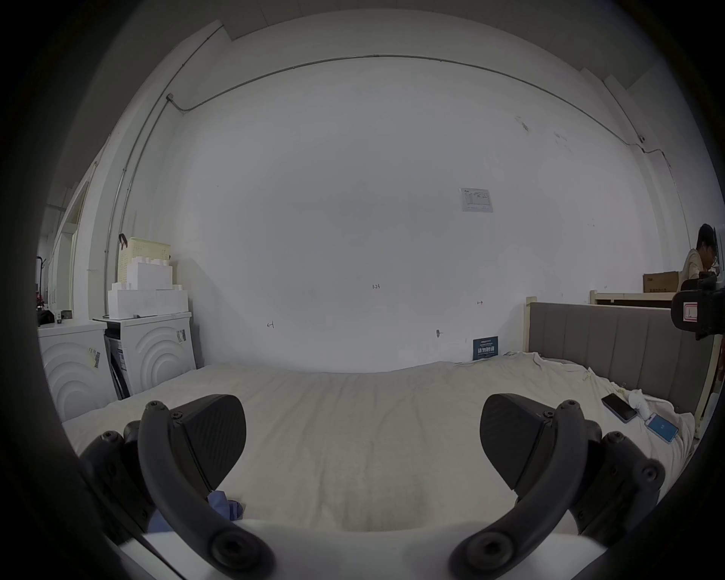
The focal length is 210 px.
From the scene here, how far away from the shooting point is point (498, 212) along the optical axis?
45.27 inches

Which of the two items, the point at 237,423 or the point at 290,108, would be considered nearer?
the point at 237,423

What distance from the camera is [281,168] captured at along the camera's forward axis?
4.017ft

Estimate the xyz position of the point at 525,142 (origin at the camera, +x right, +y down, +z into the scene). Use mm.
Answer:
(1319, -1205, 1127)

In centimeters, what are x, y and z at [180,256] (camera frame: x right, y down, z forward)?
(-144.4, -27.0, 127.5)

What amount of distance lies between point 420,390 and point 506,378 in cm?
40.0

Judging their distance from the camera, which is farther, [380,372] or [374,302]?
[374,302]

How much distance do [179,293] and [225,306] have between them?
365 millimetres

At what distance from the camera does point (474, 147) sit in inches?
45.61

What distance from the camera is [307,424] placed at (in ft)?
1.943

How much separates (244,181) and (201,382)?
4.313 ft

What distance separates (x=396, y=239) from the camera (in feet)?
3.884

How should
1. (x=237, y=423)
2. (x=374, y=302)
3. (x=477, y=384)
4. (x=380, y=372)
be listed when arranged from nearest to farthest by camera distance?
(x=237, y=423)
(x=477, y=384)
(x=380, y=372)
(x=374, y=302)

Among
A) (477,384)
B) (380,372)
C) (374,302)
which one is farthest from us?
(374,302)

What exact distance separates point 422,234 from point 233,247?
1203 mm

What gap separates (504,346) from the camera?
113.2 centimetres

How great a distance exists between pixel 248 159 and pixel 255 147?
0.373 ft

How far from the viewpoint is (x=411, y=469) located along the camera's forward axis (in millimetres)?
378

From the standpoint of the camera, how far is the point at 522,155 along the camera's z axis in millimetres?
1131

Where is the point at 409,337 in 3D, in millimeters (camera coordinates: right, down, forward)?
(263, 263, 1169)

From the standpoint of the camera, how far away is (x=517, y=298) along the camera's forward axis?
113.4cm

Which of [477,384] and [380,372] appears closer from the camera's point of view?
[477,384]

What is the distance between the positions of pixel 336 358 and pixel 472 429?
33.11 inches
